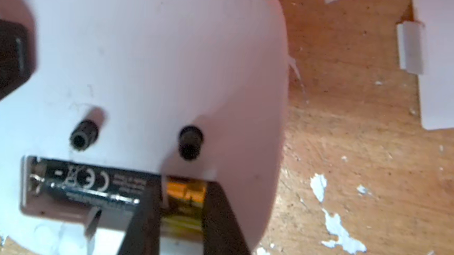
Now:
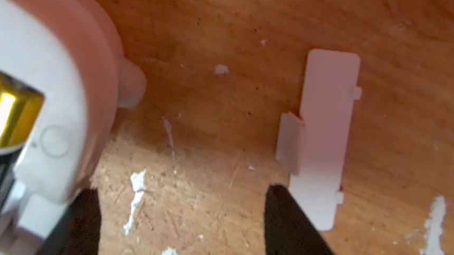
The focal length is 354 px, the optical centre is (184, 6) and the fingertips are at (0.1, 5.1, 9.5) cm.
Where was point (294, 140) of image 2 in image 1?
[415, 45]
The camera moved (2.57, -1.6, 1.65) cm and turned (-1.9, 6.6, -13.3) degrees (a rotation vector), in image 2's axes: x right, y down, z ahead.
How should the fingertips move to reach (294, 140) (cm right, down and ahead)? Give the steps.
Same point in image 1: (415, 45)
Lens distortion: small, but non-square pixels can throw off triangulation
Depth ≈ 11.9 cm
Right of the camera ≈ 3.7 cm
Down from the camera ≈ 4.2 cm
From the fingertips = (right, down, depth) − fingertips = (3.7, 4.2, 11.9) − (0.1, 5.1, 9.5) = (3.6, -0.9, 2.4) cm
Would the fingertips close on that exact spot? no
